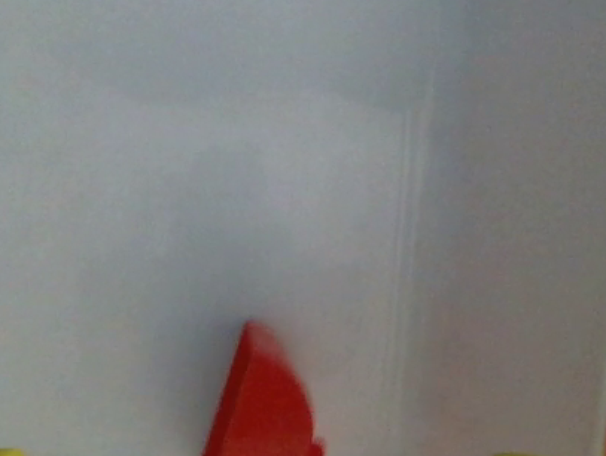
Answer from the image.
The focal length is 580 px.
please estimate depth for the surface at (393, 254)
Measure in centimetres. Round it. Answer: 16 centimetres, roughly.
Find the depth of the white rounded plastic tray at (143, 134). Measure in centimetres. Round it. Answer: I'd say 15 centimetres.
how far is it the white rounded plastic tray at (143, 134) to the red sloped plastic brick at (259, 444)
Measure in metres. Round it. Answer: 0.08 metres
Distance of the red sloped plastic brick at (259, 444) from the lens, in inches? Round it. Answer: About 5 inches from the camera.
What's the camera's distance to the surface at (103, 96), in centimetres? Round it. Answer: 15 centimetres, roughly.
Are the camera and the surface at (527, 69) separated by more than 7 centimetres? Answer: Yes
